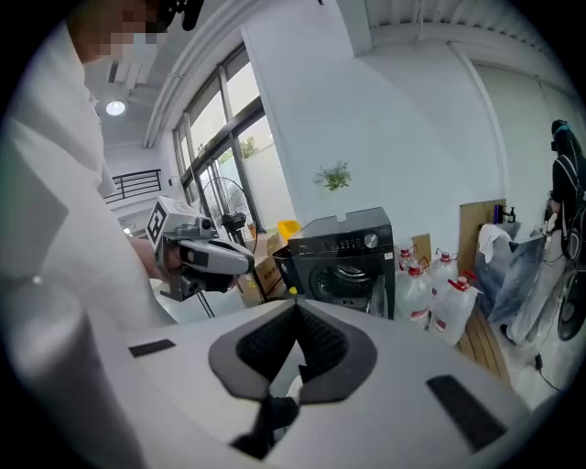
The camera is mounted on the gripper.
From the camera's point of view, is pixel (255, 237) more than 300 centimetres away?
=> No
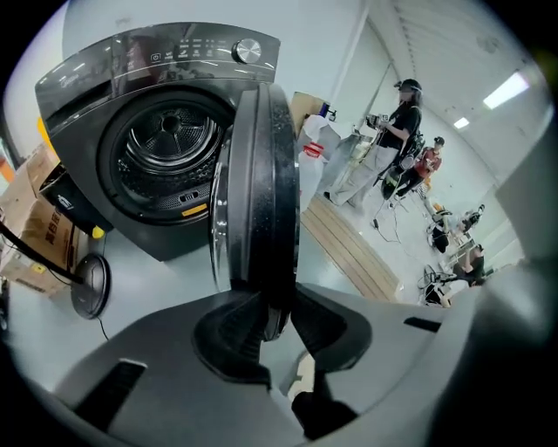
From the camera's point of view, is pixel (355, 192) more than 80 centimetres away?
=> Yes
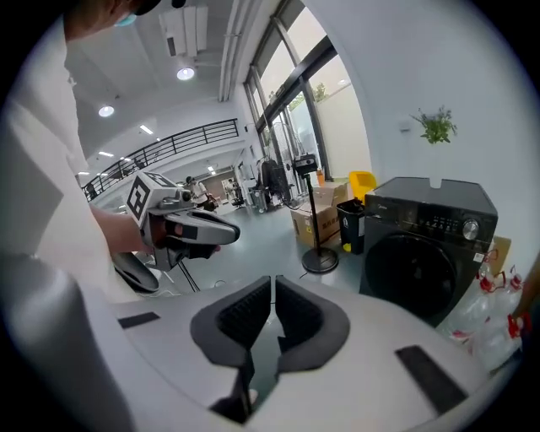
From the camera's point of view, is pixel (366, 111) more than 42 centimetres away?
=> Yes
